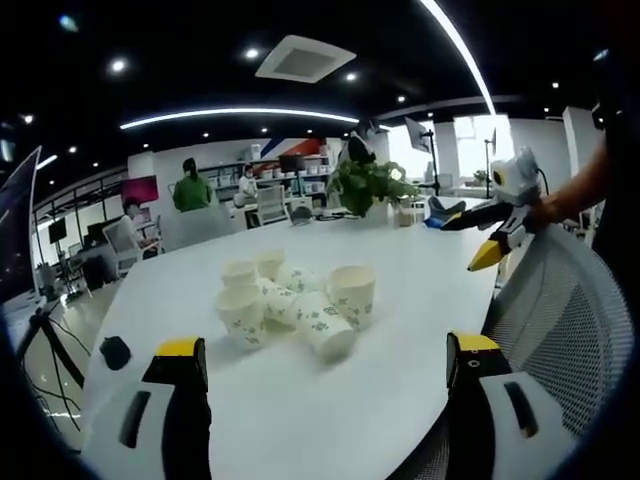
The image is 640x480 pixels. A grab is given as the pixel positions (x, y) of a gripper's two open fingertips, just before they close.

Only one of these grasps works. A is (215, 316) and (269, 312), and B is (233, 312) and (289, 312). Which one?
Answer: A

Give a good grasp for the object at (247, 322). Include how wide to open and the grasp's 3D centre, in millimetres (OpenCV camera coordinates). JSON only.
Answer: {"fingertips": [[214, 322], [270, 305]], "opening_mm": 90, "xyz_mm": [-119, 108, 277]}

